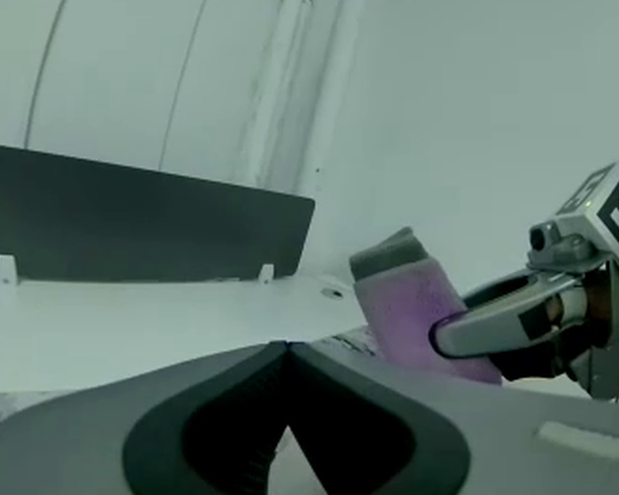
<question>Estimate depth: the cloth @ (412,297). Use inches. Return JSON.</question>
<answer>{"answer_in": 7.6}</answer>
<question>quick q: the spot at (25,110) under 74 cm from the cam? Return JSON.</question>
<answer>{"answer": true}</answer>
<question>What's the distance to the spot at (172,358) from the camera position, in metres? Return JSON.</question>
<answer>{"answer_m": 0.407}</answer>
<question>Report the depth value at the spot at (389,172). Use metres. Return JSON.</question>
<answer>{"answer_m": 0.833}</answer>
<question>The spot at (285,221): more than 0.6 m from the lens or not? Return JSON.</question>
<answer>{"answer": true}</answer>
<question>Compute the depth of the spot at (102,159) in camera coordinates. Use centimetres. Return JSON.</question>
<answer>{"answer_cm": 50.9}</answer>
